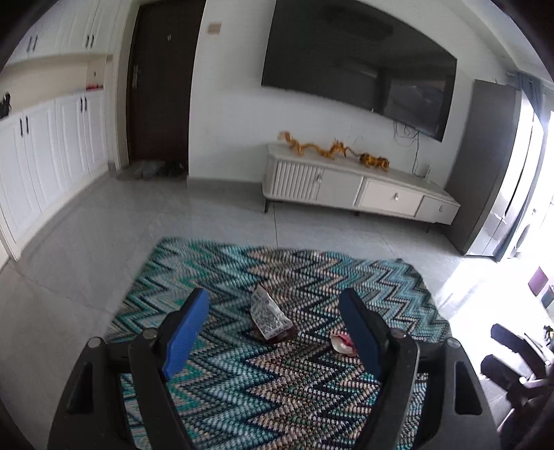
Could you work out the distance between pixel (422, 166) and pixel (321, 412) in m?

2.05m.

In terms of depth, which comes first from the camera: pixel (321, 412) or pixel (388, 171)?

Pixel (321, 412).

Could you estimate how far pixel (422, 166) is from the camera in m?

1.54m.

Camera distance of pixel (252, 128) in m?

1.34m.

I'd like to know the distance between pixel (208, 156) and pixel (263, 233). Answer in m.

0.73m.

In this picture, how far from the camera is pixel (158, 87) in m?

1.50m.

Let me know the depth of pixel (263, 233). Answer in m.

1.24m.

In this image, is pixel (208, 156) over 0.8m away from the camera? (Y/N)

Y.

